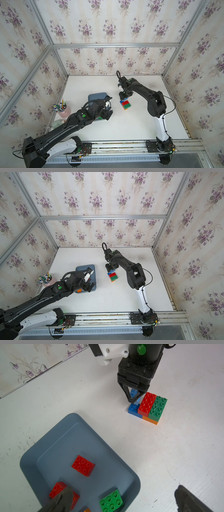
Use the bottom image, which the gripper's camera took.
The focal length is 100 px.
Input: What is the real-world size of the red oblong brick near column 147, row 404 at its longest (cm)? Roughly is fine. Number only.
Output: 7
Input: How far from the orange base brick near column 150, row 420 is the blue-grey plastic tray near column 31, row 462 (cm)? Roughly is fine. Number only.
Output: 35
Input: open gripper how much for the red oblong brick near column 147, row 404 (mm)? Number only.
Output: 32
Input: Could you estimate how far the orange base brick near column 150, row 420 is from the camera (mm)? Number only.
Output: 305
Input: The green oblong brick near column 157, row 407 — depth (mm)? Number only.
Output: 287
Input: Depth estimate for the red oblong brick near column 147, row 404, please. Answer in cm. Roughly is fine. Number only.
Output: 29
